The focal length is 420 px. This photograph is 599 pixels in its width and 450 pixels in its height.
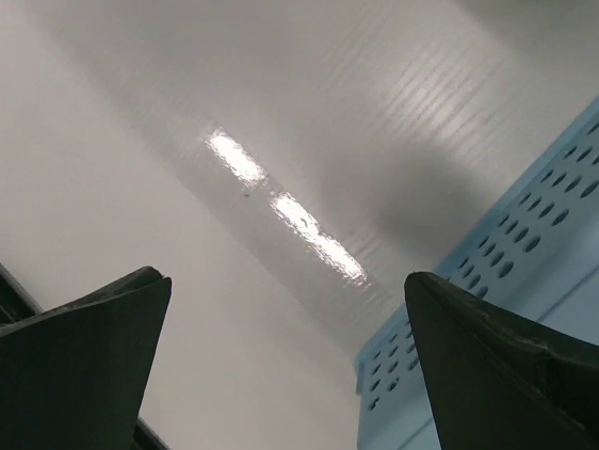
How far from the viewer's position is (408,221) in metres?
0.233

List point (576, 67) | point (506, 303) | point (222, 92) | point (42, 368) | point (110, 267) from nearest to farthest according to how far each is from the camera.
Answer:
1. point (42, 368)
2. point (506, 303)
3. point (576, 67)
4. point (222, 92)
5. point (110, 267)

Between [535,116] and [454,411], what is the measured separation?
16.0 centimetres

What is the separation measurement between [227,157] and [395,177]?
0.097 meters

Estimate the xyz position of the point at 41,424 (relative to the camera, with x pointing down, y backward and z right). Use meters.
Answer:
(0.036, -0.076, -0.047)

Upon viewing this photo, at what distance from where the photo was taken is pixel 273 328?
0.265 metres

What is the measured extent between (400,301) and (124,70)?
0.211m

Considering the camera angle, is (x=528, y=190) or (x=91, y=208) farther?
(x=91, y=208)

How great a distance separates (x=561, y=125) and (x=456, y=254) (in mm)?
81

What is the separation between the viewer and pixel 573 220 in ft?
0.500

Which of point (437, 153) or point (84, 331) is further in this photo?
point (437, 153)

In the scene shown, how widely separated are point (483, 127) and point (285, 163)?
10.5cm

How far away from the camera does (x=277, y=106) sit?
0.769 feet

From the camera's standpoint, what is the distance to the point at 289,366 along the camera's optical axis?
10.56 inches

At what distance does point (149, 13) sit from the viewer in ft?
0.780

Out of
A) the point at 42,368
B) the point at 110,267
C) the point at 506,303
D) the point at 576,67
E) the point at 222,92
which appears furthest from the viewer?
the point at 110,267

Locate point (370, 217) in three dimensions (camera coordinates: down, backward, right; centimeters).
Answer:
(-0.4, -23.7, 4.0)

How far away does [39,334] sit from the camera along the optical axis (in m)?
0.083

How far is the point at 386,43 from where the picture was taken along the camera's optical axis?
21.6cm

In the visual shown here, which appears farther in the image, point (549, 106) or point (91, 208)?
point (91, 208)

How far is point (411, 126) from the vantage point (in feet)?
0.728

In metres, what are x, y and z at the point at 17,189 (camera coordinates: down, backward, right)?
(-0.024, -0.282, -0.190)
